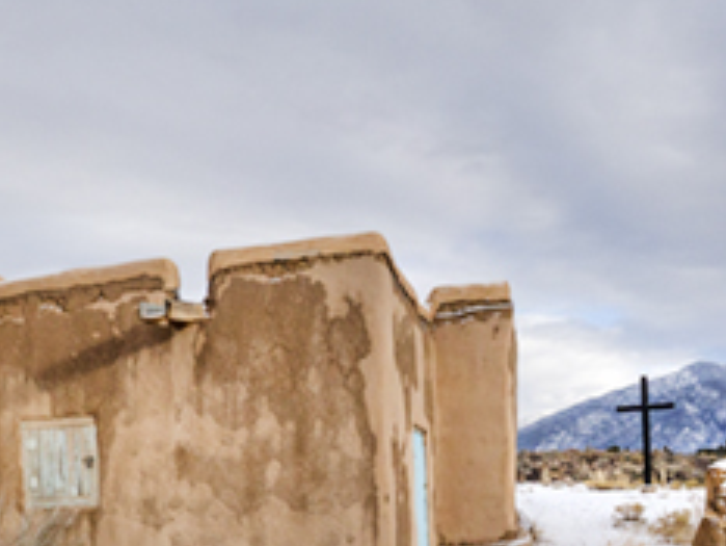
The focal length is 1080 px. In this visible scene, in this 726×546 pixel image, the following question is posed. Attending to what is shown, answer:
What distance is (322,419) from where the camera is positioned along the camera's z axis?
29.4 ft

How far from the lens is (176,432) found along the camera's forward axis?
914cm

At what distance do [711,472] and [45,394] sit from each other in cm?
791

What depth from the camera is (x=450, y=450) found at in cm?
1242

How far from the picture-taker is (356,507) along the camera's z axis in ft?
28.9

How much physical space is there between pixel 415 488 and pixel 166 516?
255cm

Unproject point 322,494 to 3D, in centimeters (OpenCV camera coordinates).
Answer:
(-38, 181, 887)

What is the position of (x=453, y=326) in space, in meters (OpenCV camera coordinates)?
(0.92, 0.61, 12.54)

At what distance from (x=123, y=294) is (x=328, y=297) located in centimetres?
182

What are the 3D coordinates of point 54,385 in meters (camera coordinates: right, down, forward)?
(-2.79, 1.02, 9.38)

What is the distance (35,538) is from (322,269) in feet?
10.8

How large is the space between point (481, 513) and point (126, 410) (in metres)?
4.75

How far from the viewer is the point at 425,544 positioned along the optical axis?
1104 centimetres

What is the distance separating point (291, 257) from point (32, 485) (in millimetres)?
3109

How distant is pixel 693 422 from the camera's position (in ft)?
245

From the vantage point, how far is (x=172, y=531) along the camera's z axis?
906 centimetres

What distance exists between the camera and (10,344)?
9.54 m

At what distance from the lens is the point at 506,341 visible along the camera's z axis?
492 inches
